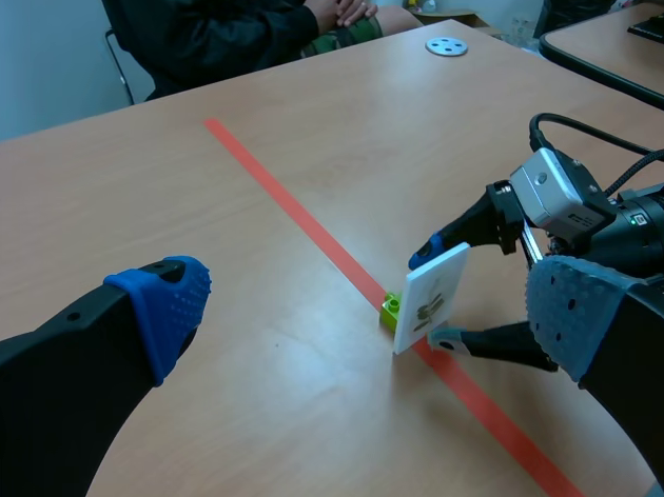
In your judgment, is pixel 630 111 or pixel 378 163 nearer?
pixel 378 163

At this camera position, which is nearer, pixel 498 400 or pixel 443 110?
pixel 498 400

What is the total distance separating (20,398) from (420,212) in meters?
0.41

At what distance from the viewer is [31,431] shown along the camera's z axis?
64mm

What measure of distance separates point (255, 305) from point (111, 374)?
0.28 meters

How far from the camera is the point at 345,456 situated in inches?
11.00

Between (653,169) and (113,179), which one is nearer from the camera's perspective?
(113,179)

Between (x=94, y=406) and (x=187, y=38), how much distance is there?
0.81m

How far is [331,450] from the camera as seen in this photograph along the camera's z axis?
0.28 meters

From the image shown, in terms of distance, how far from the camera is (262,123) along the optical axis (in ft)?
1.78

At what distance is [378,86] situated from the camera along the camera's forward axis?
24.30 inches

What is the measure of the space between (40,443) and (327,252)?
0.34 metres

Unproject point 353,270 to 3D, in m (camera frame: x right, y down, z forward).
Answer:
(0.020, 0.020, 0.387)

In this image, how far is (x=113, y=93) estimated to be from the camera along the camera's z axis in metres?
1.02

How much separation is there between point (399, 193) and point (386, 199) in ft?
0.06

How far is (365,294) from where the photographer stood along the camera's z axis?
1.213ft

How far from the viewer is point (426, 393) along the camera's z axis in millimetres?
310

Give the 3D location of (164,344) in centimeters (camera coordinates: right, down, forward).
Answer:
(-3.9, 2.2, 9.6)

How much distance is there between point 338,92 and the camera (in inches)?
23.75

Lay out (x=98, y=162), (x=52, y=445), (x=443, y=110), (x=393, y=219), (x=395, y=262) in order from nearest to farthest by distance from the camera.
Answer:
1. (x=52, y=445)
2. (x=395, y=262)
3. (x=393, y=219)
4. (x=98, y=162)
5. (x=443, y=110)

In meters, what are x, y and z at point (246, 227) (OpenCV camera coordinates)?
(-0.086, -0.021, 0.418)

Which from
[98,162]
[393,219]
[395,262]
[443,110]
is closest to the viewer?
[395,262]

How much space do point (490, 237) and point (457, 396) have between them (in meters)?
0.12
